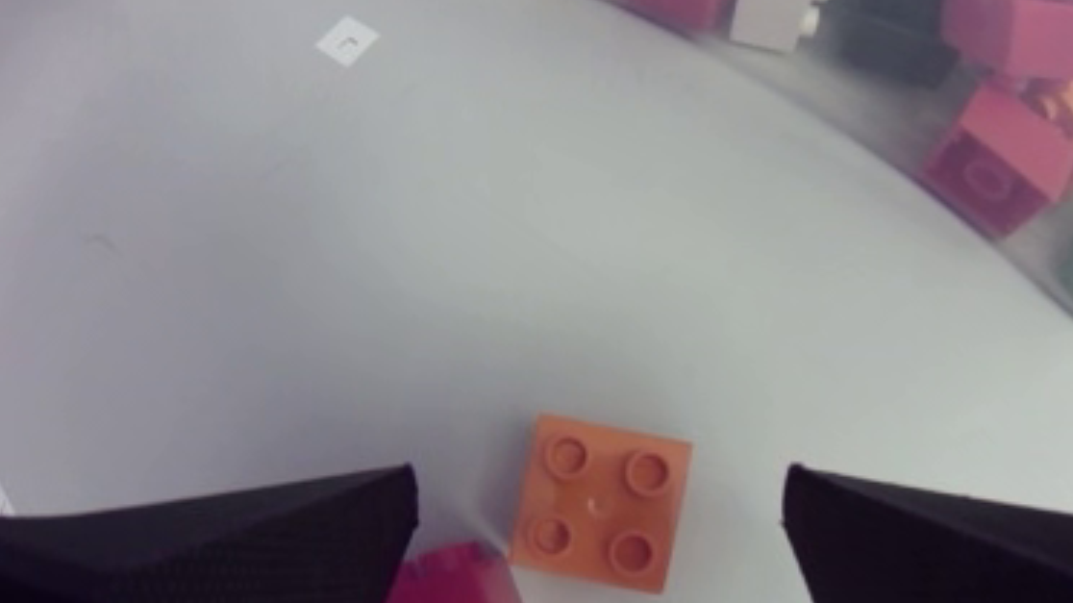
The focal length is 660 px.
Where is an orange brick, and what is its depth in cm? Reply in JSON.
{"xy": [607, 474], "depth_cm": 12.6}
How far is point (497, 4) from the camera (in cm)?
18.5
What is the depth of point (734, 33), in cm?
16.0
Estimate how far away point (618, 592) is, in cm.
13.8
